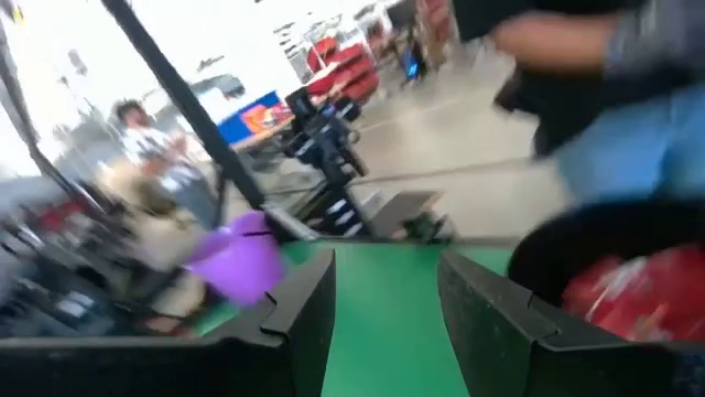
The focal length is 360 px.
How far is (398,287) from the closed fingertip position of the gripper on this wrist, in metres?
0.401

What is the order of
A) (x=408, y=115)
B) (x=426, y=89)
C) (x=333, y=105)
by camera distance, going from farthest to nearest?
1. (x=426, y=89)
2. (x=408, y=115)
3. (x=333, y=105)

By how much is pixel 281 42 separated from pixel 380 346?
438.7 centimetres

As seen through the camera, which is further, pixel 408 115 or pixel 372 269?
pixel 408 115

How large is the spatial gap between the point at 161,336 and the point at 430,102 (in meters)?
4.524

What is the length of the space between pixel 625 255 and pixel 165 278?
1.000m

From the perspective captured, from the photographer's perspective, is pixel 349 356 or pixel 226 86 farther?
pixel 226 86

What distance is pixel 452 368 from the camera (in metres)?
0.346

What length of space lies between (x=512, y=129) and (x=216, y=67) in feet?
9.522

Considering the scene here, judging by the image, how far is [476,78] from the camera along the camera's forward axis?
14.992 feet

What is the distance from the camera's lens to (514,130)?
2.768m

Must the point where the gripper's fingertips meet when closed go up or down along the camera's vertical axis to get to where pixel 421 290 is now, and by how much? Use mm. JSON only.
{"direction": "down", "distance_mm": 96}

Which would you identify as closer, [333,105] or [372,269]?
[372,269]

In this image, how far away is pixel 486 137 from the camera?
2.909 m

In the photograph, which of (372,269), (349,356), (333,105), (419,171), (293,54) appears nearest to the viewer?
(349,356)

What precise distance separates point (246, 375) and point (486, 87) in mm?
4503

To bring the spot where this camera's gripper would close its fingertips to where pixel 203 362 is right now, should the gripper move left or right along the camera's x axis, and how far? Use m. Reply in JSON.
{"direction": "left", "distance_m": 0.025}

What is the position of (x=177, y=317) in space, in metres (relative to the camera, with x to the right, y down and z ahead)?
(-0.383, 0.247, 0.763)

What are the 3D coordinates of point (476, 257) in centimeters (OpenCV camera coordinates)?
(15.8, 7.2, 46.6)

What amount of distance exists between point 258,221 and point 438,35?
17.956ft

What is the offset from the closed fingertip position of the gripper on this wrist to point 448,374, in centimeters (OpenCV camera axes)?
(8.0, 14.7, 23.3)

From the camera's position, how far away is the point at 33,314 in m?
0.488

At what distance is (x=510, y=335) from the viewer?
0.066m

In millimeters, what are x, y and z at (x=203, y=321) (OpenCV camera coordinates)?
(-303, 236, 704)

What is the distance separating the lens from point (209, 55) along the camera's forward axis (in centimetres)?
361.6

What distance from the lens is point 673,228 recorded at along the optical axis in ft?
0.794

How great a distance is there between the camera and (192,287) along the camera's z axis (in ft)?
2.921
